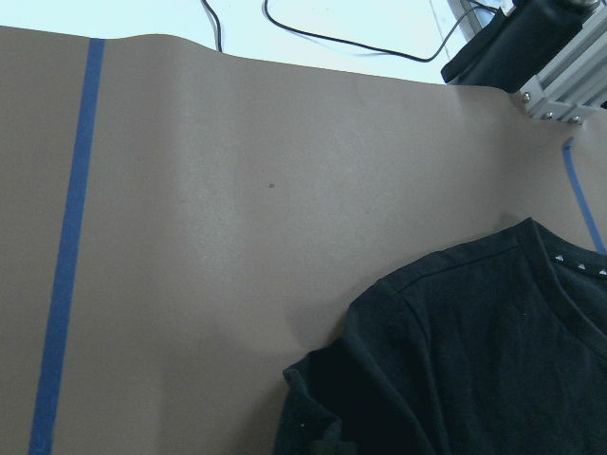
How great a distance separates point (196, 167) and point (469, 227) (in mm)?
206

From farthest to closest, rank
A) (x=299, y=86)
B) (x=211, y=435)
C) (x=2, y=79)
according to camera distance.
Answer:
(x=299, y=86) > (x=2, y=79) > (x=211, y=435)

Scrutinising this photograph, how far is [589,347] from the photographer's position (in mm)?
312

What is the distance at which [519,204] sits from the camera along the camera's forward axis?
0.362 metres

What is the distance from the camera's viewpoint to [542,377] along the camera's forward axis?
11.59 inches

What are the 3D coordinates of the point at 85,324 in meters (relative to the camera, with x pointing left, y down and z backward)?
(0.116, 0.050, -0.233)

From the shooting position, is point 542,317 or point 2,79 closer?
point 2,79

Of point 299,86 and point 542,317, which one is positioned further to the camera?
point 299,86

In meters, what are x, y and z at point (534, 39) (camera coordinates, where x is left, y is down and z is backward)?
(-0.202, -0.168, -0.386)

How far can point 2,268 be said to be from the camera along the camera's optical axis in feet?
0.768

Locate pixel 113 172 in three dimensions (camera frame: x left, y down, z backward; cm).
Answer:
(11.9, -3.6, -27.5)

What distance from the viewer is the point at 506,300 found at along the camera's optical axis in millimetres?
312

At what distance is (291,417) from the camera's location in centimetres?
20.0

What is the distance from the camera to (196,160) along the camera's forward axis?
29.5 cm

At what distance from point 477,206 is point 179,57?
0.255 metres

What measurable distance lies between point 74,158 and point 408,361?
239 millimetres

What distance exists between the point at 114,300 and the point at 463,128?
1.007ft

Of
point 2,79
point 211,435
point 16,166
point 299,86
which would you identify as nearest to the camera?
point 211,435

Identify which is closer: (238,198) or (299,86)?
(238,198)

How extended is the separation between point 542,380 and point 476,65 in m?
0.298

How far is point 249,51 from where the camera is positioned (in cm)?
50.1

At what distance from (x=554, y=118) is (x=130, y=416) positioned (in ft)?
1.383

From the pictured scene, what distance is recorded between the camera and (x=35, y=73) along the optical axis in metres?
0.291
